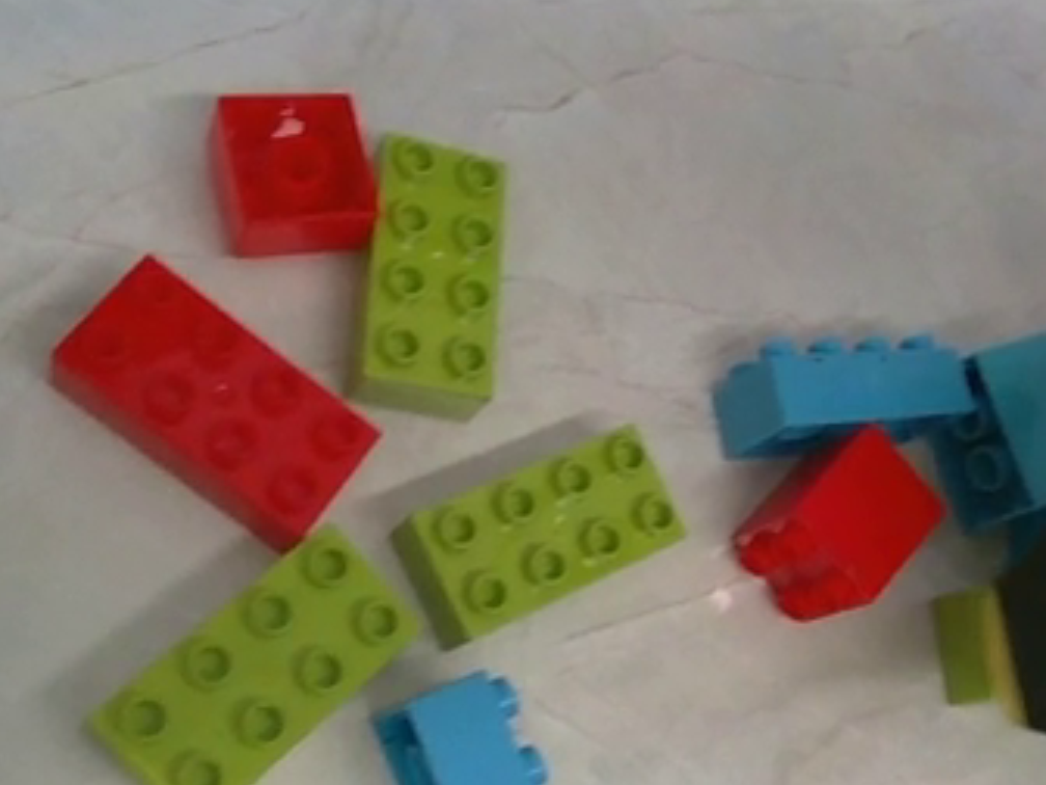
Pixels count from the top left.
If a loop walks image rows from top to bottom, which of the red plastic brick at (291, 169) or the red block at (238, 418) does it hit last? the red block
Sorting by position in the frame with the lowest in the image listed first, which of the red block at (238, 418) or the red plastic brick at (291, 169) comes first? the red block
